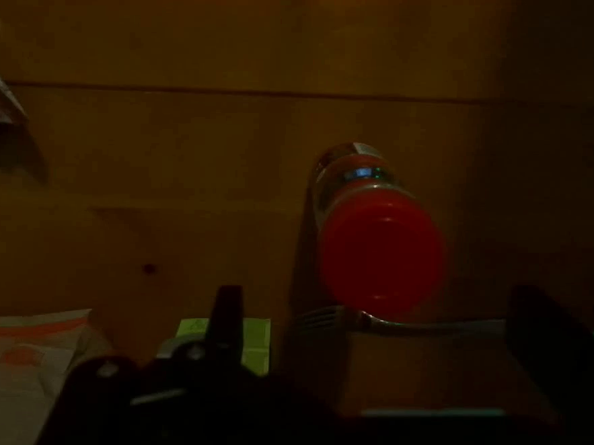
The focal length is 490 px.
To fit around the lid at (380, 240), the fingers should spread 51 mm.
